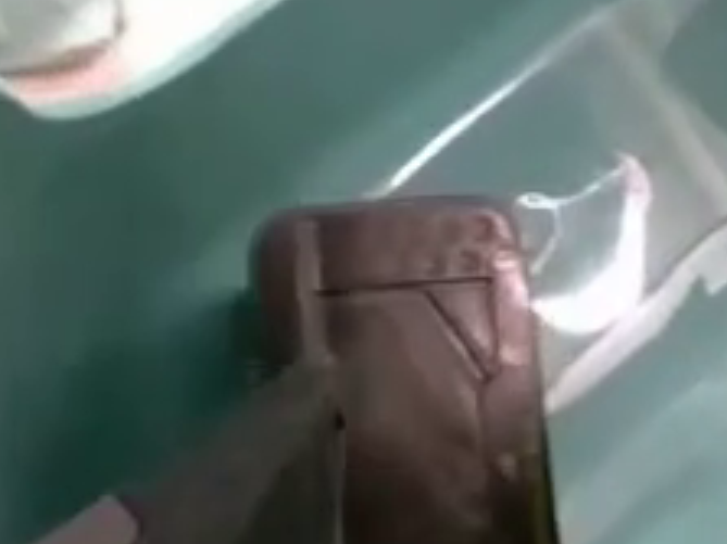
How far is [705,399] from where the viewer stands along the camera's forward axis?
0.668 ft

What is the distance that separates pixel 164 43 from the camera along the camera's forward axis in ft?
0.675

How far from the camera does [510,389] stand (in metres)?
0.127

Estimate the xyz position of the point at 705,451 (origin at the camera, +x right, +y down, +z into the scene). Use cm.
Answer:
(6.7, 3.5, 20.2)

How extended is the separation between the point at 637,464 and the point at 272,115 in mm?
98

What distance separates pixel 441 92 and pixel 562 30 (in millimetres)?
30

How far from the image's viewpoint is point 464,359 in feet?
0.417

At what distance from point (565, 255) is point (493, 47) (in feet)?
0.142

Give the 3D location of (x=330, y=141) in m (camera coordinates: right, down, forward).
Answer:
(-0.005, -0.023, 0.188)

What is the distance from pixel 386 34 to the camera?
0.552ft

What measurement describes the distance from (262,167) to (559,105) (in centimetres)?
6.7

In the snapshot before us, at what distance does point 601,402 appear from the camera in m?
0.201

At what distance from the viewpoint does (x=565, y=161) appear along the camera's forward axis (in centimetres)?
20.7

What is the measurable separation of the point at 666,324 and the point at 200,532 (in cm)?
15.2

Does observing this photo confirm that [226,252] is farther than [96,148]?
Yes

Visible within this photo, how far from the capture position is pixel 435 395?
0.414 ft

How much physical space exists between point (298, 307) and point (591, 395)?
0.304 feet

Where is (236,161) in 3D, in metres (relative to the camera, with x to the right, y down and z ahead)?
(-0.019, -0.017, 0.163)

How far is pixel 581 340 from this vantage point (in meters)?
0.202
